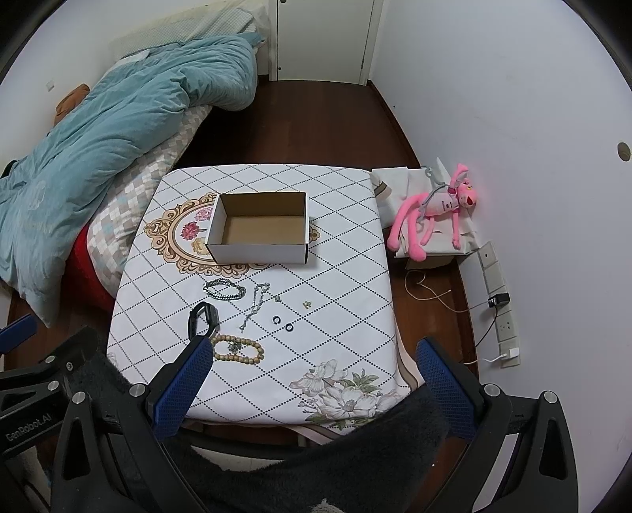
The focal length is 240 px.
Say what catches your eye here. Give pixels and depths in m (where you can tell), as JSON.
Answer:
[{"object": "silver chain bracelet", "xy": [224, 289]}, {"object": "black band", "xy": [204, 319]}, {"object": "pink plush toy", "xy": [435, 213], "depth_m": 0.843}, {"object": "thin silver chain", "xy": [255, 304]}, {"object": "table", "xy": [336, 300], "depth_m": 0.438}, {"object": "wooden bead bracelet", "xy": [238, 348]}]

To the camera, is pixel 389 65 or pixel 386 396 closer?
pixel 386 396

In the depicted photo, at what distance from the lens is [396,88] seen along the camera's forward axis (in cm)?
131.1

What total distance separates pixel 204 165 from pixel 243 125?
44.5 centimetres

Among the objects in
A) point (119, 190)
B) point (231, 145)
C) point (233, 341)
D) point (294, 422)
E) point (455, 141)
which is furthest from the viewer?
point (231, 145)

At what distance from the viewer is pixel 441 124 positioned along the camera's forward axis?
0.90 metres

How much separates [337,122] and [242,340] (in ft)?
5.23

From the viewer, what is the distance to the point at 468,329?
81.3cm

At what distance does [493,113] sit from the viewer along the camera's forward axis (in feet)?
1.78

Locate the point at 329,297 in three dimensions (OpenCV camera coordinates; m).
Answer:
(0.028, 0.053, 0.439)

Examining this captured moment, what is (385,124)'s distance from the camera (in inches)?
59.89

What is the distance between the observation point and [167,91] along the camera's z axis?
0.52 metres

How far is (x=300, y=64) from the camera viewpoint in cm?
166.3

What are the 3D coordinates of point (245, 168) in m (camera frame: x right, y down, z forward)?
(-0.178, -0.259, 0.577)

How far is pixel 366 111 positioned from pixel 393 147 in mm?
496

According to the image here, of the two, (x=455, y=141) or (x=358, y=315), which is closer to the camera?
(x=358, y=315)

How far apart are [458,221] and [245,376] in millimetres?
886

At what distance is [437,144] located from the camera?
96.4 cm
